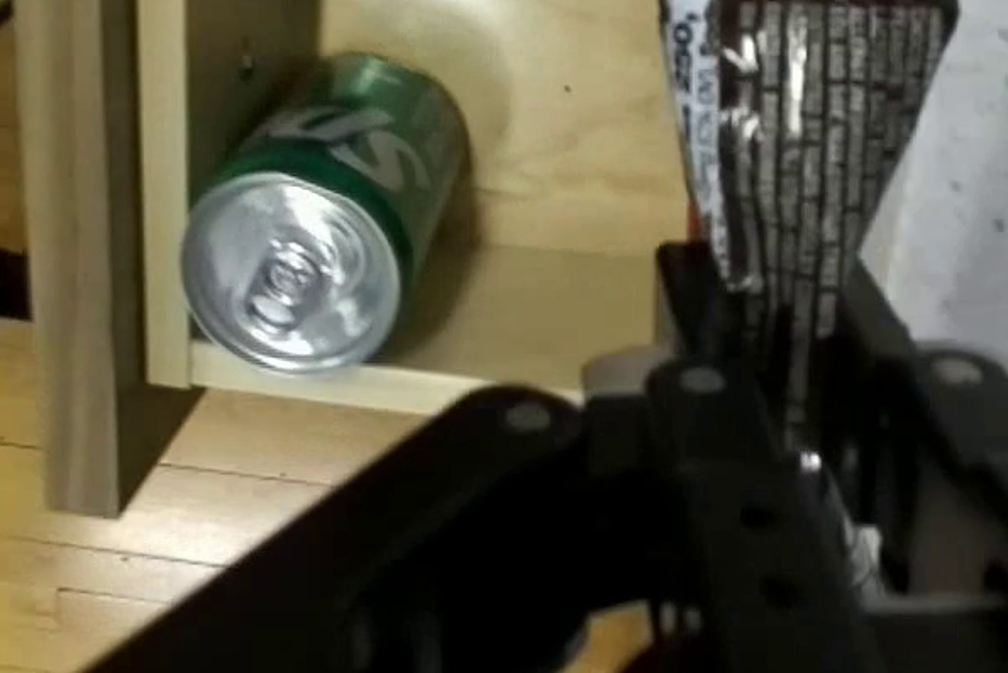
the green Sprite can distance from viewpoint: 28.8 cm
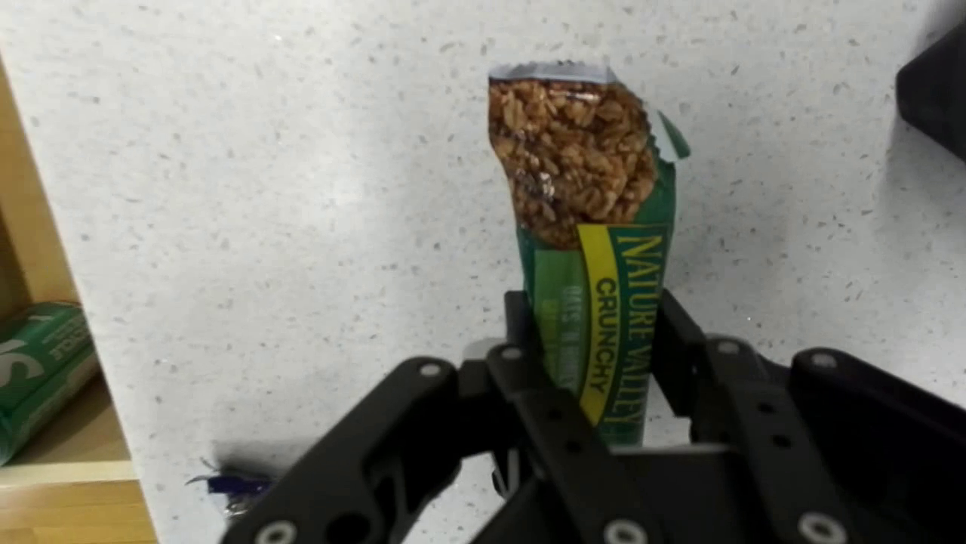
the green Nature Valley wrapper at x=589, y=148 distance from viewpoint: 13.3 cm
